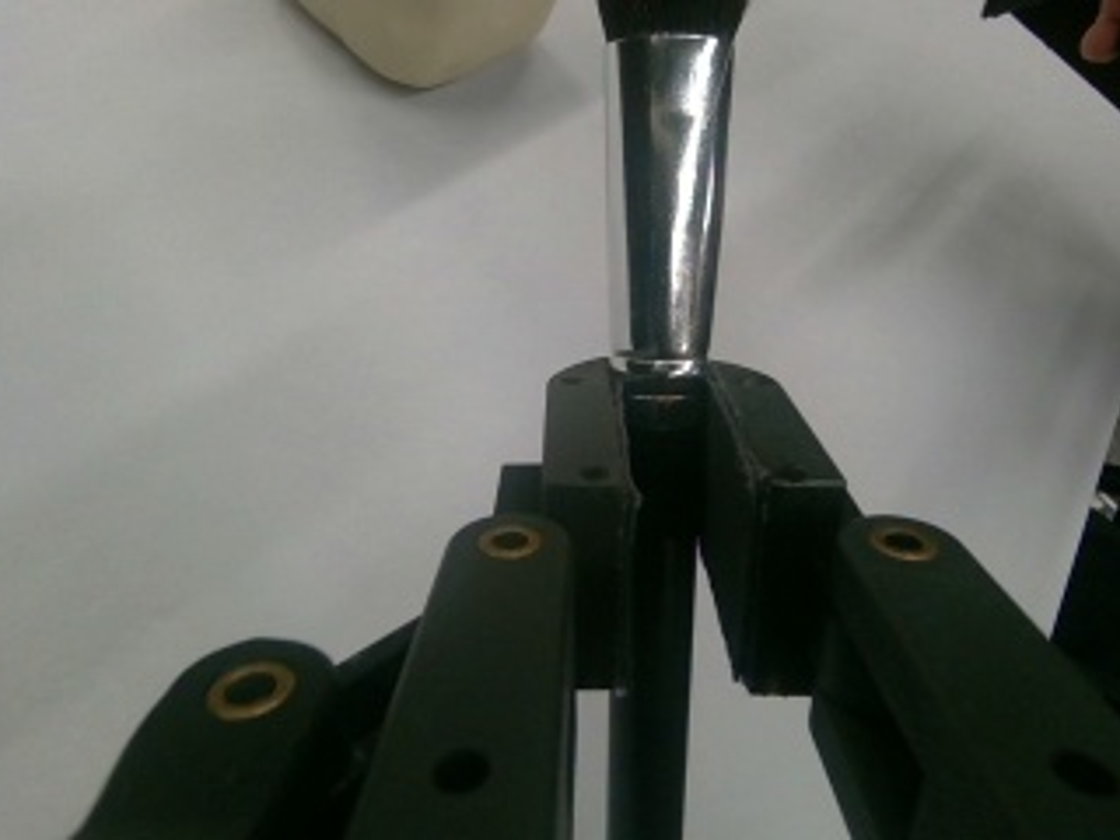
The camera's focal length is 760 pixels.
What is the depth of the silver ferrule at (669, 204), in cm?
8.4
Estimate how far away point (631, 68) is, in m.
0.079
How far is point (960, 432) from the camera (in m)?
0.285
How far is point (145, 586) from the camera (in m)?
0.163
